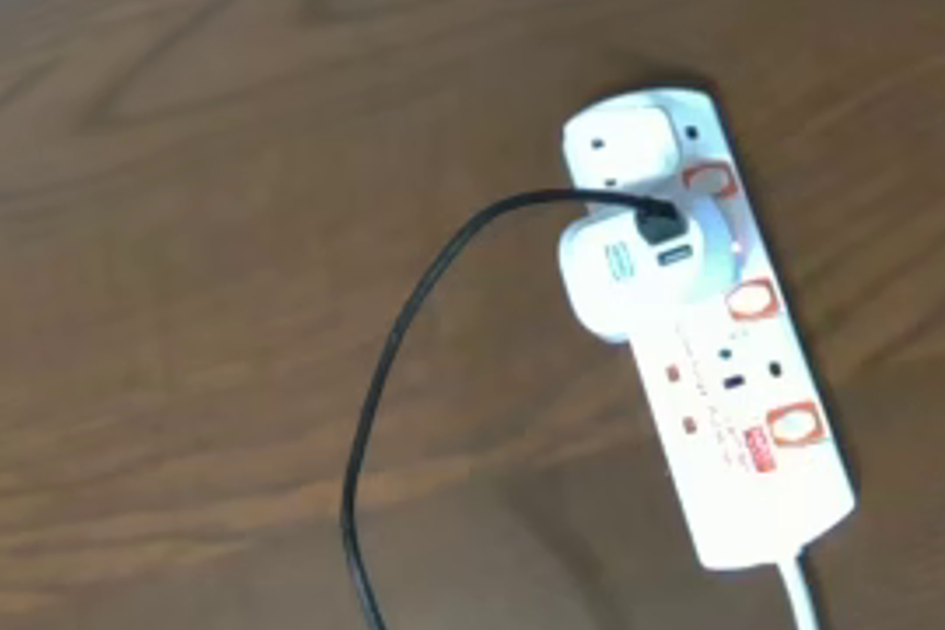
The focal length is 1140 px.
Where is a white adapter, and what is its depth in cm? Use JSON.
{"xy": [673, 295], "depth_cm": 45.3}
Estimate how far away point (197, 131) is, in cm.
59.5
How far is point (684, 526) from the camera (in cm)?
48.3
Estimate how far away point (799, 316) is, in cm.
48.9
